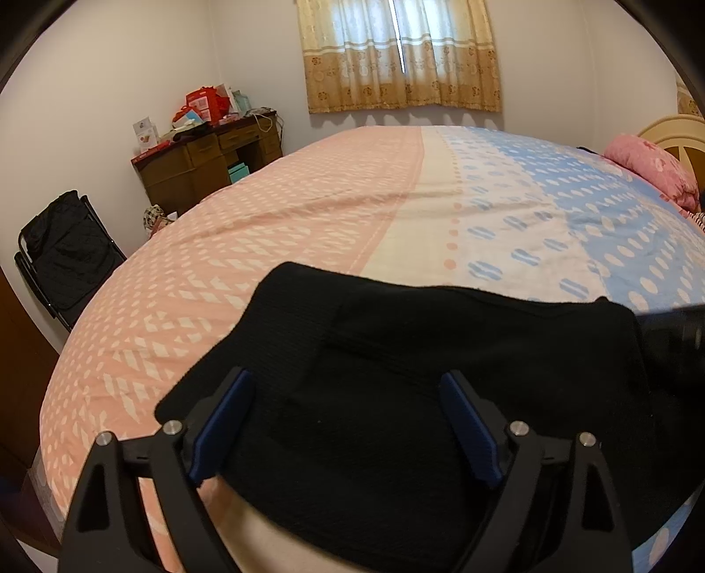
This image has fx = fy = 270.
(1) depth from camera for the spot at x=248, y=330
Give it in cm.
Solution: 13.9 centimetres
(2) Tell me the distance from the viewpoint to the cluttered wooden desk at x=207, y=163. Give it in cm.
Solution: 140.8 centimetres
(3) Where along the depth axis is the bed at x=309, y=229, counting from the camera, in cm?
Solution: 27.3 centimetres
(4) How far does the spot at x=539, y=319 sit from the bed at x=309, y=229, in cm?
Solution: 22.6 centimetres
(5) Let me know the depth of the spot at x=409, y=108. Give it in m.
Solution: 1.717 metres
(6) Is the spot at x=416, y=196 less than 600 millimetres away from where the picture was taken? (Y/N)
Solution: Y
